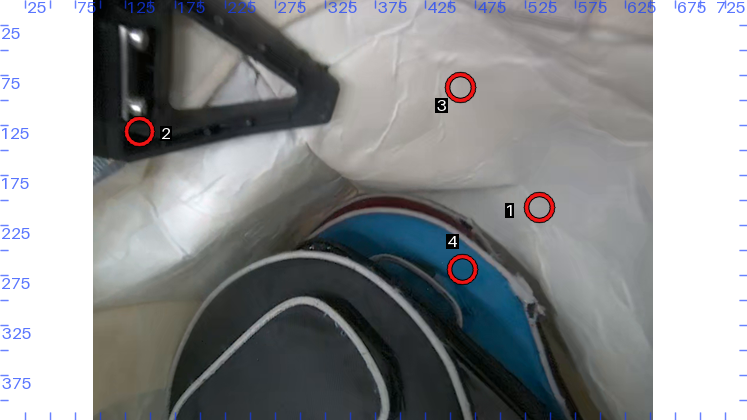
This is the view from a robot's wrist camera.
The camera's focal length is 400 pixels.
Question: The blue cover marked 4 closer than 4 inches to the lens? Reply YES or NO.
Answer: NO

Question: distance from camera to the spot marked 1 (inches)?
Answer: 8.8

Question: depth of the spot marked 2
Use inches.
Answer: 5.1

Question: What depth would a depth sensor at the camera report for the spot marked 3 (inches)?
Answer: 6.7

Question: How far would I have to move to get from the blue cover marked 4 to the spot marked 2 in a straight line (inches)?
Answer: 7.5

